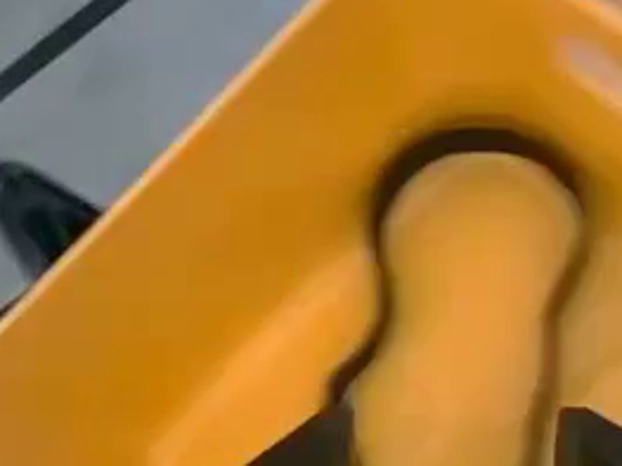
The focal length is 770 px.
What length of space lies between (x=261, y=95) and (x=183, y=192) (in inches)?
1.29

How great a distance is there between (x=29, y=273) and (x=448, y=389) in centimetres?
14.1

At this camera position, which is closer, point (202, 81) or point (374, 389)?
point (374, 389)

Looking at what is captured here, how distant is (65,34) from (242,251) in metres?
1.592

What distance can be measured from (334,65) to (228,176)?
0.135 feet

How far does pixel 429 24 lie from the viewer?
210 millimetres

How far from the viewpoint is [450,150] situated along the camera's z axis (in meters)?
0.245

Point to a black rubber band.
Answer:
(452, 358)

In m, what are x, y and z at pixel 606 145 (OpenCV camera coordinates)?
(0.080, -0.024, 0.204)

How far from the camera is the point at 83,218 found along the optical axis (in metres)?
0.290

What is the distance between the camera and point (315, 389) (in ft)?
0.799

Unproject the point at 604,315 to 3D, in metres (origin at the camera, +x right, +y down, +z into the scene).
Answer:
(0.086, 0.024, 0.217)

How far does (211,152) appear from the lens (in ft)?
0.676

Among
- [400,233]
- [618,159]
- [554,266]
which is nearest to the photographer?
[618,159]

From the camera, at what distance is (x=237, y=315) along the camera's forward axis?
24.6 cm

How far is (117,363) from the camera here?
22.8 centimetres

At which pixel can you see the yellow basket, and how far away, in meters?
[211, 287], 0.234 meters

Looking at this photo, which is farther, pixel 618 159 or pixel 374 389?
pixel 374 389

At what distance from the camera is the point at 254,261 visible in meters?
0.237
